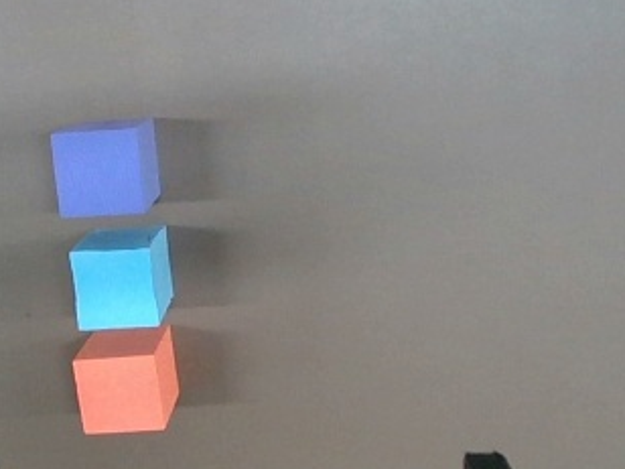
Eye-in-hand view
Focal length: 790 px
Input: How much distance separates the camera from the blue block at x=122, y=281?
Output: In this image, the depth of the blue block at x=122, y=281 is roughly 55.6 centimeters.
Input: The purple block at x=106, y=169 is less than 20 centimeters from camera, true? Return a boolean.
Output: false
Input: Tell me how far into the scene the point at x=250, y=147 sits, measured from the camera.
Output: Relative to the camera, the point at x=250, y=147 sits at a depth of 59.0 centimeters.
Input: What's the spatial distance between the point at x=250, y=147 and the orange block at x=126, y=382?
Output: The estimated distance from the orange block at x=126, y=382 to the point at x=250, y=147 is 19.6 centimeters.
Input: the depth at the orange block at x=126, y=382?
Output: Relative to the camera, the orange block at x=126, y=382 sits at a depth of 58.0 centimeters.
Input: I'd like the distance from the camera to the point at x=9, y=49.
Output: The range from the camera to the point at x=9, y=49 is 57.1 centimeters.
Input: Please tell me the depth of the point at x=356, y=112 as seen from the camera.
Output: The distance between the lens and the point at x=356, y=112 is 58.1 centimeters.
